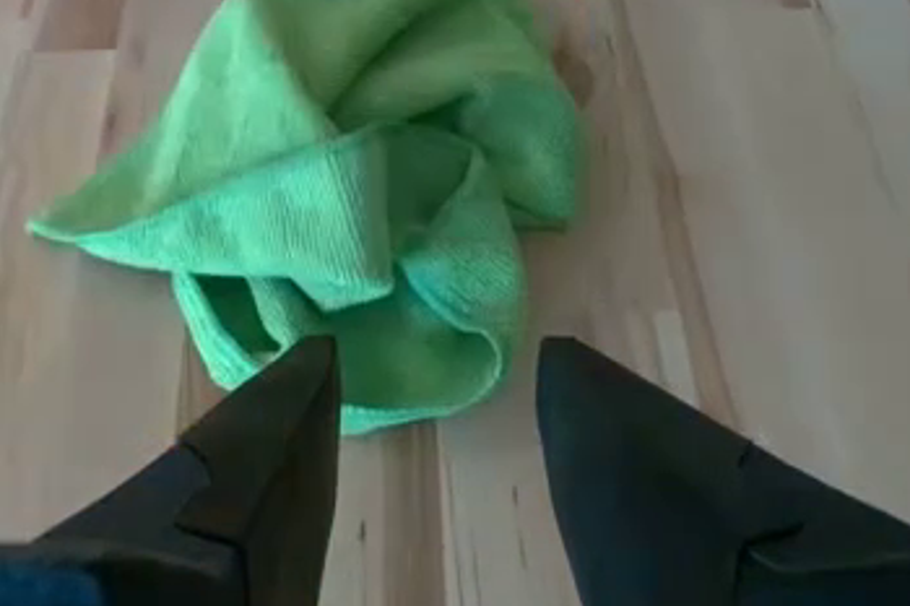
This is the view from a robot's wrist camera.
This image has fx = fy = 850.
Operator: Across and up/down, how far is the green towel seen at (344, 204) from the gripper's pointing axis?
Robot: The gripper should go 1.9 cm left and 2.6 cm down.
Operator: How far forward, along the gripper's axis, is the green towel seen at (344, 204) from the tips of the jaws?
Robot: Close to 15.4 cm.
